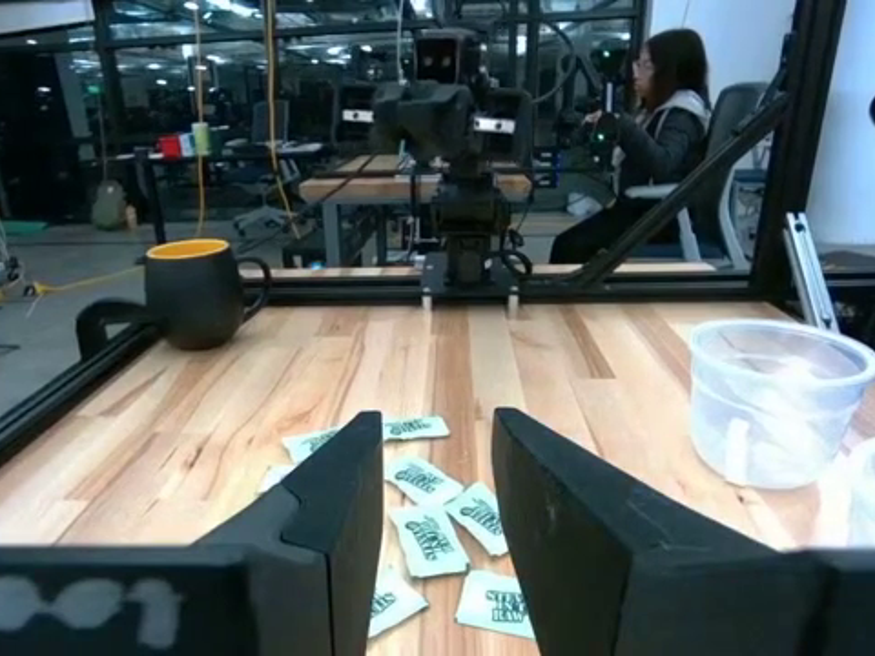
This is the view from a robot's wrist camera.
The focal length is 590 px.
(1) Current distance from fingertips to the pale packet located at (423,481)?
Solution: 30.6cm.
